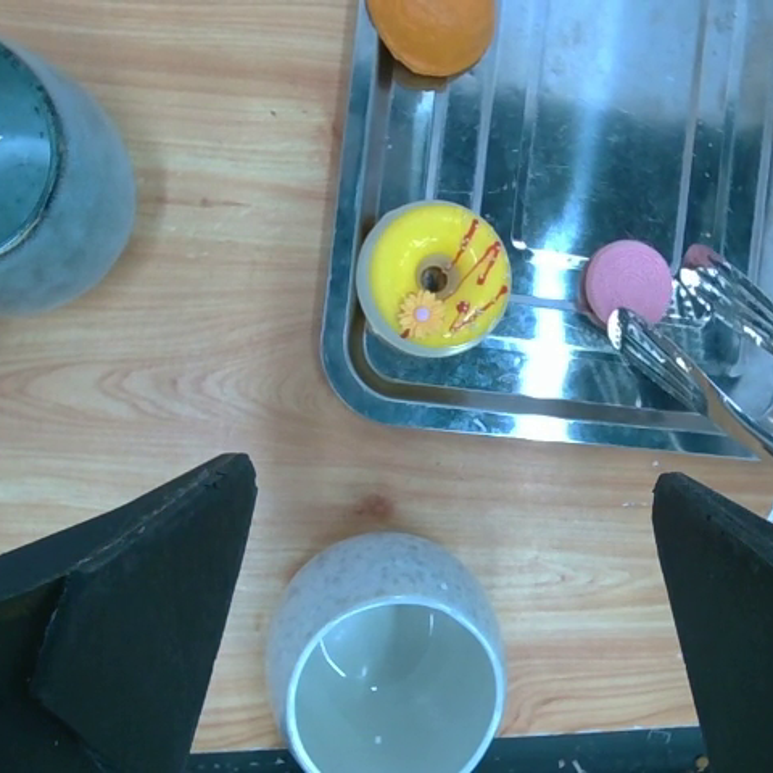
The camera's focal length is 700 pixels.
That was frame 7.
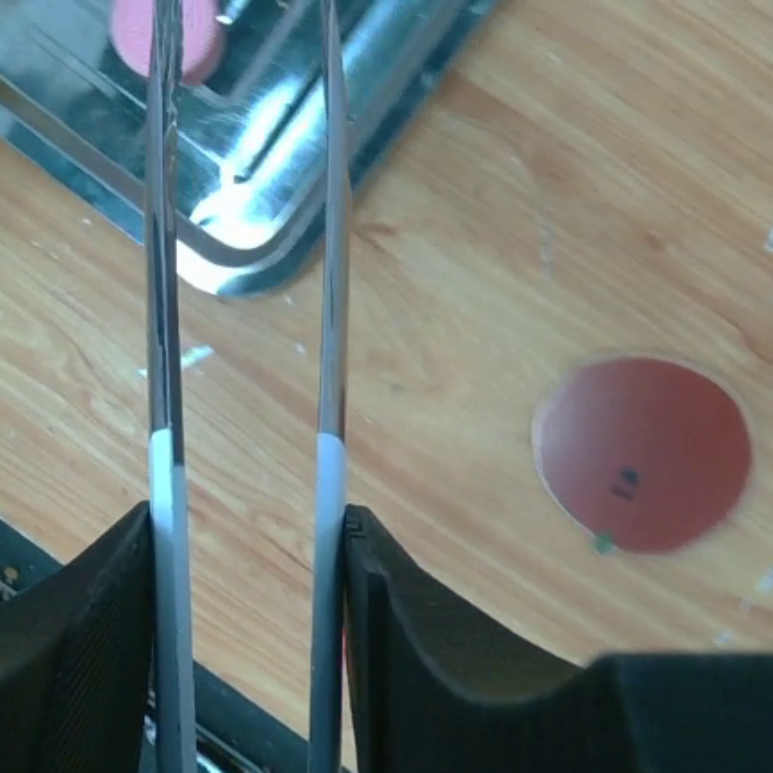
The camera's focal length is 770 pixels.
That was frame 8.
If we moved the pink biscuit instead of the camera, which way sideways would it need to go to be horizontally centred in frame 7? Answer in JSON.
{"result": "left"}
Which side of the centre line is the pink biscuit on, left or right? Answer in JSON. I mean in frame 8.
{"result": "left"}
